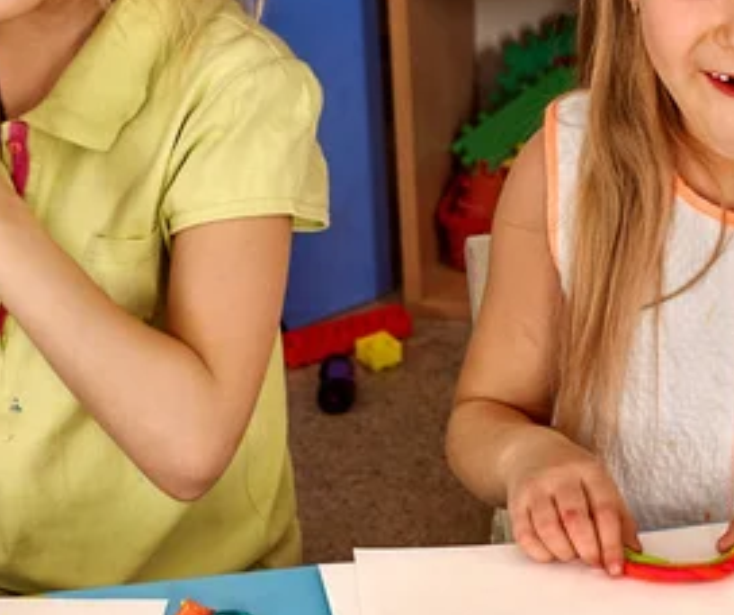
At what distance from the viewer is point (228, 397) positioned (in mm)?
1401

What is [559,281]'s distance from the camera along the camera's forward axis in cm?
150

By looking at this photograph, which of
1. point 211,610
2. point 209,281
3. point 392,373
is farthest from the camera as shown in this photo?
point 392,373

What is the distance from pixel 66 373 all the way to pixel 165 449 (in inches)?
3.1

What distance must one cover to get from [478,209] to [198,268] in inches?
54.9

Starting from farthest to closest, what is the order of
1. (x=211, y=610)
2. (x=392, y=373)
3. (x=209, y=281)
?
(x=392, y=373)
(x=209, y=281)
(x=211, y=610)

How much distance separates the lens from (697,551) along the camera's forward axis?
121 centimetres

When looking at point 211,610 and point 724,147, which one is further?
point 724,147

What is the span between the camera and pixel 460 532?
7.77 feet

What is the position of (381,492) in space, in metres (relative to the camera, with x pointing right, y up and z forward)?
(0.02, -0.20, 2.42)

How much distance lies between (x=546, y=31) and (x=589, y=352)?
1.51 metres

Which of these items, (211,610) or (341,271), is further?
(341,271)

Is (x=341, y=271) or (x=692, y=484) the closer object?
(x=692, y=484)

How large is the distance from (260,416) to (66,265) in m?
0.26

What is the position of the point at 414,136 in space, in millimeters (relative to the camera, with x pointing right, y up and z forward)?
(57, 205, 2724)

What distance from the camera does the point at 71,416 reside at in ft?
4.85

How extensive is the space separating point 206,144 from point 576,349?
0.27 m

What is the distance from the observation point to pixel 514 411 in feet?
4.84

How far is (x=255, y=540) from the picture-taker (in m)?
1.55

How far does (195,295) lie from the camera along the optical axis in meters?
1.42

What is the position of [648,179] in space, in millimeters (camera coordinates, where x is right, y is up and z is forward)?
(183, 83, 1473)

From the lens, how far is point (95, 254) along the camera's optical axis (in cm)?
147

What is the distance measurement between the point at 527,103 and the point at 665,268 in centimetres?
136
